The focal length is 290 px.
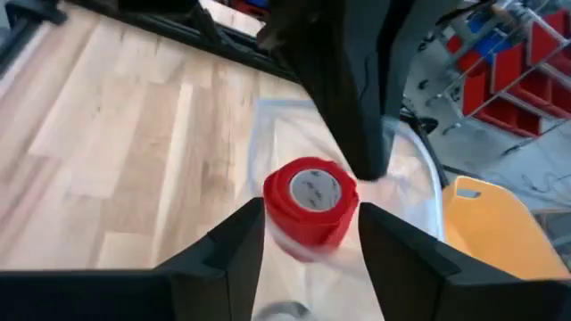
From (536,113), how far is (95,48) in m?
3.676

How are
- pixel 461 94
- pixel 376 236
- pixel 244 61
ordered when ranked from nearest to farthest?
pixel 376 236, pixel 244 61, pixel 461 94

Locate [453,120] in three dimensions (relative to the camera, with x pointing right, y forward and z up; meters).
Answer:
(1.739, 2.995, 0.434)

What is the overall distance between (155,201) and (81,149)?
0.327 ft

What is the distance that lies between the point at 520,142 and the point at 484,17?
1.454m

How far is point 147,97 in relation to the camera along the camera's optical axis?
1.307 feet

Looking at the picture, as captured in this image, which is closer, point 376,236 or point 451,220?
point 376,236

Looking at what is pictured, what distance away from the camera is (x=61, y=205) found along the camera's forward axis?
27.9cm

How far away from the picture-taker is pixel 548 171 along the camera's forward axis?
3363 millimetres

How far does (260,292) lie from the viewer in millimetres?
321

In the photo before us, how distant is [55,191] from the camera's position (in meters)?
0.283

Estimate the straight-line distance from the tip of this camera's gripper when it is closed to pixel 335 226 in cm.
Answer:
1.4

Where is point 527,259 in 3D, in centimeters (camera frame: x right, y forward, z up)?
(38.4, 45.6, -15.5)

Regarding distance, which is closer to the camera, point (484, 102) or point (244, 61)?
point (244, 61)

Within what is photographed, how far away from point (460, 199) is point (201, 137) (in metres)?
0.436

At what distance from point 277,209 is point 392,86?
69 mm

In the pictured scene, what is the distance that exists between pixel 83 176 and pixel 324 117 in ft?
0.958

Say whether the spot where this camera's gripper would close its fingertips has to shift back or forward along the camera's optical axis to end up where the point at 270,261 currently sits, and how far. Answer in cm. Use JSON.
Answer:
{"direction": "forward", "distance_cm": 23.8}

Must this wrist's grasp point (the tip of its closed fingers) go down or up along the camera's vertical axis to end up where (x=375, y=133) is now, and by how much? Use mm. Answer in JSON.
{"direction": "up", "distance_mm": 30}

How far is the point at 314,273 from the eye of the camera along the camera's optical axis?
366 millimetres

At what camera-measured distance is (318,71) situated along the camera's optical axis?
0.122m

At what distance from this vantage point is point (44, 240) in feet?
0.845

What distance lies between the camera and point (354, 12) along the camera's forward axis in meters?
0.096

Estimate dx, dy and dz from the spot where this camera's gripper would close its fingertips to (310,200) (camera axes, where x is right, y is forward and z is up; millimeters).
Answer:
(0, 14, 2)

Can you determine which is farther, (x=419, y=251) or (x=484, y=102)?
(x=484, y=102)

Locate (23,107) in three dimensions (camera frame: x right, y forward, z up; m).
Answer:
(-0.290, 0.314, 0.060)

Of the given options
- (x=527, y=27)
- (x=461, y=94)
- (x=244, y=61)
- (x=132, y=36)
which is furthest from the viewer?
(x=461, y=94)
